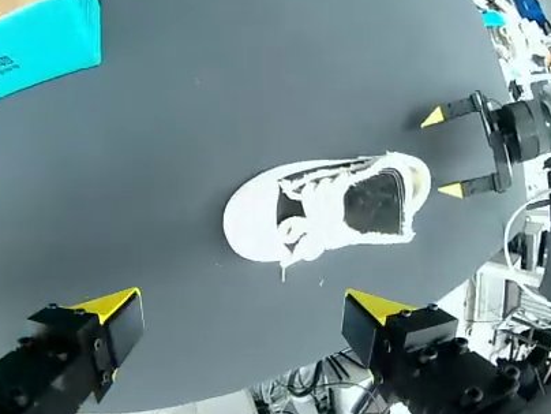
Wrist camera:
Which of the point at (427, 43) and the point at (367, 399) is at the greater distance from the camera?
the point at (367, 399)
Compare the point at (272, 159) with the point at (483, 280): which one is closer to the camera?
the point at (272, 159)
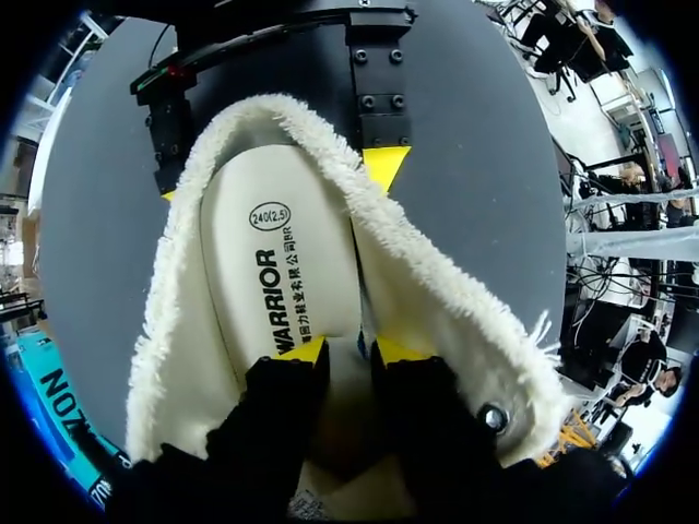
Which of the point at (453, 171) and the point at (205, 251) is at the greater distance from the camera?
the point at (453, 171)
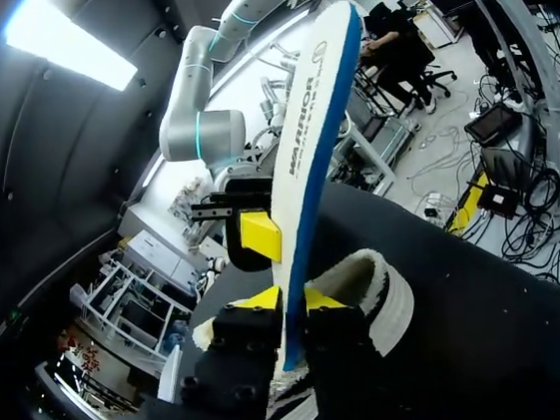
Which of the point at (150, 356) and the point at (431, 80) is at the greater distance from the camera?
the point at (150, 356)
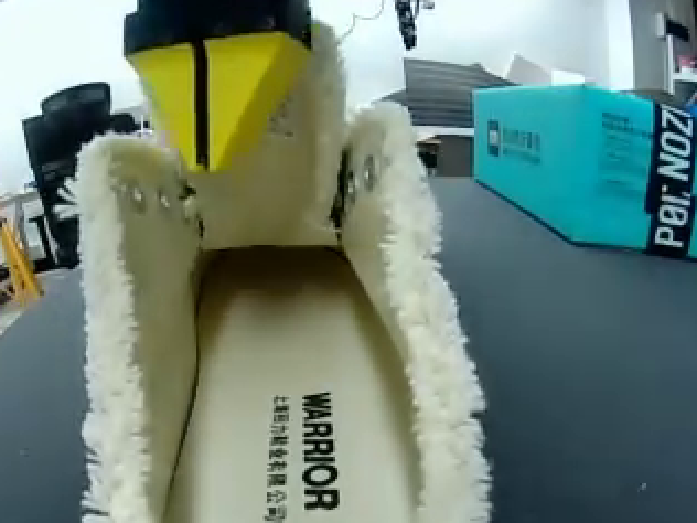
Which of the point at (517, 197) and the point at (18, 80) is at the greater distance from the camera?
the point at (18, 80)
